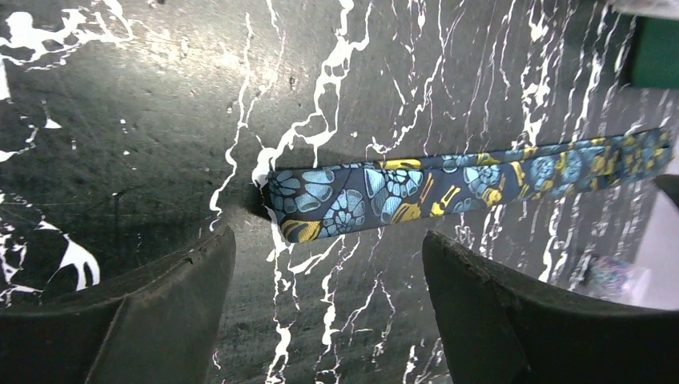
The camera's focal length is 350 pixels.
> Which of the two, point [641, 56] or point [445, 276], is further from the camera?
Point [641, 56].
> What distance separates point [374, 170] from point [423, 223]?
8.5cm.
> How far does point [479, 179] sit from point [445, 276]?
15.2cm.
> camera to point [312, 222] distance pls
16.8cm.
> Does point [508, 302] fall at a range of less than 4cm from the camera? Reply YES or NO.
NO.
> Given point [423, 223] and point [374, 170], return the one closer to the camera.
Point [374, 170].
> What's the range from the camera to point [479, 179]?
25.0cm.
